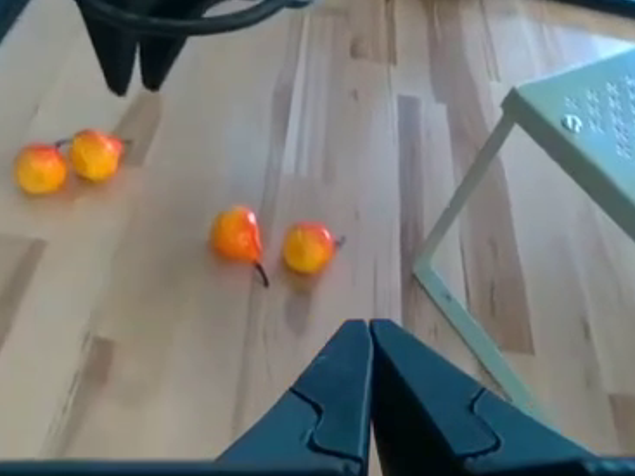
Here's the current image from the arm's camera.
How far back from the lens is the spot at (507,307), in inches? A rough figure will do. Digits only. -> 15
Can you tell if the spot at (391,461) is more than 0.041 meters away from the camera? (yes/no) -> yes
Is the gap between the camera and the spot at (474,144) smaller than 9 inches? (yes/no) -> no
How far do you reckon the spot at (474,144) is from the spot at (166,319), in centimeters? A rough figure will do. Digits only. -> 29
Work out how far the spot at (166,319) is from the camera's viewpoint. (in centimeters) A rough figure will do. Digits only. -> 32
